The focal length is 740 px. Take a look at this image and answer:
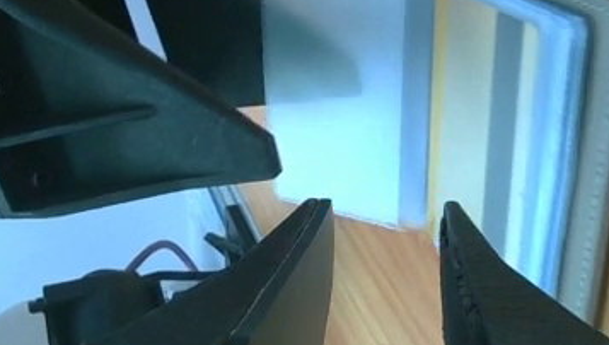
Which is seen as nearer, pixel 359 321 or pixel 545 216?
pixel 545 216

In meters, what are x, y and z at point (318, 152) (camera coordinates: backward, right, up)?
(-0.245, 0.005, 0.007)

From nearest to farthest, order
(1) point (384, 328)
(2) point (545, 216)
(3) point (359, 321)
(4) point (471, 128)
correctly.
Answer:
1. (2) point (545, 216)
2. (4) point (471, 128)
3. (1) point (384, 328)
4. (3) point (359, 321)

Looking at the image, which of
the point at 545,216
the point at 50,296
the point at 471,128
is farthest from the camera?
the point at 50,296

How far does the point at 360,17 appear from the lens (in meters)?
0.221

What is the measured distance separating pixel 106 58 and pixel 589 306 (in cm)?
14.0

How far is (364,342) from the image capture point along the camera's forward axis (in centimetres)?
37.9

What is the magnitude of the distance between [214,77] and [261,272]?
0.170m

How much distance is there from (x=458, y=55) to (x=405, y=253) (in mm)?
116

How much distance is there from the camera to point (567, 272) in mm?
185

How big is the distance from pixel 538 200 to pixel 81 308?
37.9 cm

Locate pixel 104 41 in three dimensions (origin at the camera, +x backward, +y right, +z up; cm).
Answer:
(-19.9, -5.1, 3.5)

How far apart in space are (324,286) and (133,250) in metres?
0.763

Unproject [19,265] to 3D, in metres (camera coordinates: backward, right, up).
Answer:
(-0.831, -0.296, -0.096)

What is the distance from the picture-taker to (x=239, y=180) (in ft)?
0.670

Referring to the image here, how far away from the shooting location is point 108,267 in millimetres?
871

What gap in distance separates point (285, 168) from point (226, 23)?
0.176ft

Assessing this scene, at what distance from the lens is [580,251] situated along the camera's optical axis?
178 mm

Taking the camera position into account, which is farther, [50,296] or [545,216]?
[50,296]

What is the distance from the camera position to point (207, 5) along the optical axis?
0.255 m

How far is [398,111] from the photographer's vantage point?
0.227 m

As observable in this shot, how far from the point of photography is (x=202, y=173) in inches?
8.15

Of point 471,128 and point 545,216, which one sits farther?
point 471,128
